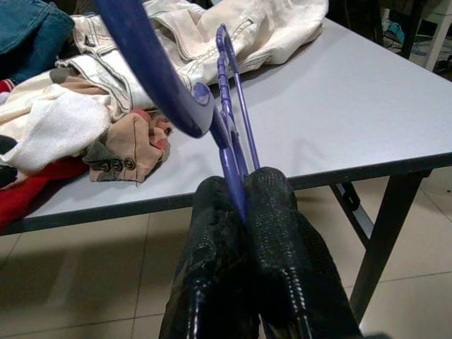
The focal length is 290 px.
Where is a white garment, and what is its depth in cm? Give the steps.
Location: (65, 123)
Edge pixels: (34, 172), (83, 94)
Span in pixels = √((83 − 34)² + (172 − 94)²) = 92 px
Physical span ≈ 7.6 cm
Distance = focal length × physical span / span in pixels = 290 × 7.6 / 92 = 24.0 cm
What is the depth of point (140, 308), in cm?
84.9
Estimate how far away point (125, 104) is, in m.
0.28
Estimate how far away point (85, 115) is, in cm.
24.3
